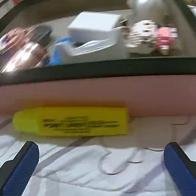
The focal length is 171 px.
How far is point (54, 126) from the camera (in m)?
0.13
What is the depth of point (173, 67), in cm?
9.0
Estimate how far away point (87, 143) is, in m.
0.13
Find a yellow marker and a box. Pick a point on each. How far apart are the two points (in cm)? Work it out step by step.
Yellow marker: at (71, 122), depth ≈ 12.6 cm
Box: at (92, 95), depth ≈ 11.6 cm
Gap in the image plane ≈ 2.5 cm
Depth gap = 12.6 - 11.6 = 1.0 cm
Straight-line distance = sqrt(gap in the image plane^2 + depth gap^2) = sqrt(2.5^2 + 1.0^2) = 2.7 cm
